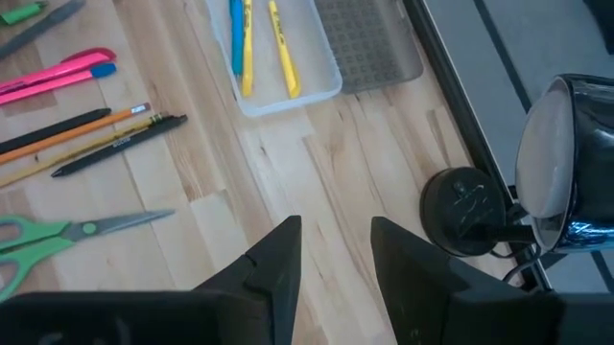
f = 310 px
**To help someone find the yellow pen at 293,81, should I tell them to look left of the green scissors at 43,239 in the image?**
no

**Which piece, right or left, would the green scissors at 43,239 land in if the picture were sliced top to bottom at a point between the yellow pencil at 141,125 and the green scissors at 43,239?**
left

**If a hook dragged the yellow pencil at 141,125 horizontally until it lined up with the picture's centre, would it move right or left?**
right

